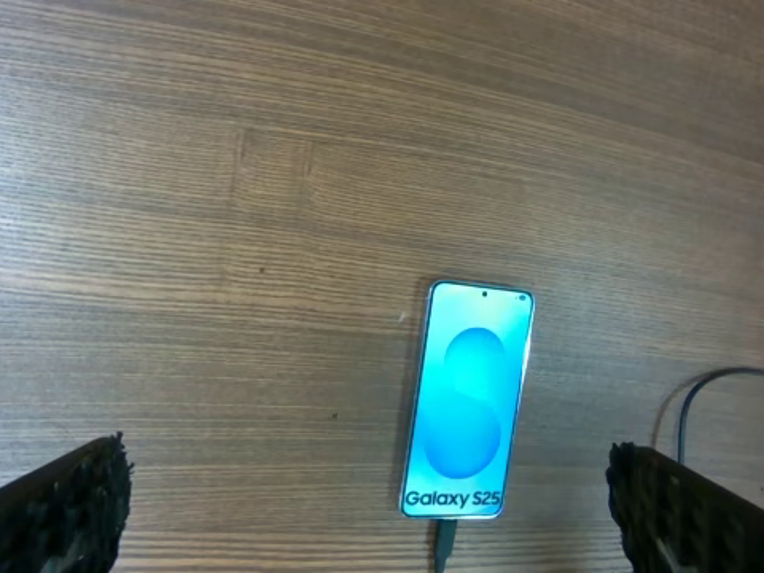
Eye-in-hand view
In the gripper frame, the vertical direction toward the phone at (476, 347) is down.
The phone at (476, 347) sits 23 centimetres from the gripper's fingertips.
